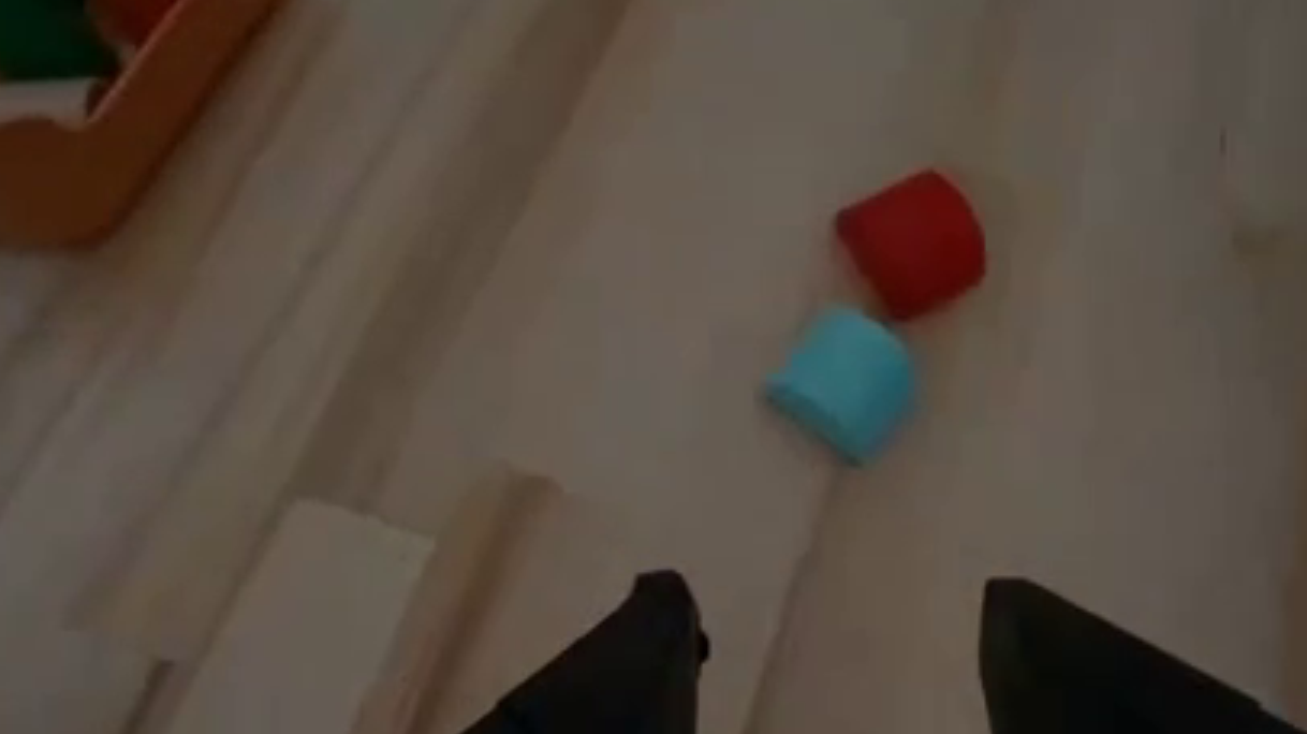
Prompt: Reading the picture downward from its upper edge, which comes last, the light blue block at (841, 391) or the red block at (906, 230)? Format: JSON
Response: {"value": "the light blue block"}

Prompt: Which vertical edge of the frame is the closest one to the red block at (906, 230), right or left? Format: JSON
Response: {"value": "right"}

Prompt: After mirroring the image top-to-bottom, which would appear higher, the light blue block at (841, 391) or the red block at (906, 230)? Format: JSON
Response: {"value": "the light blue block"}

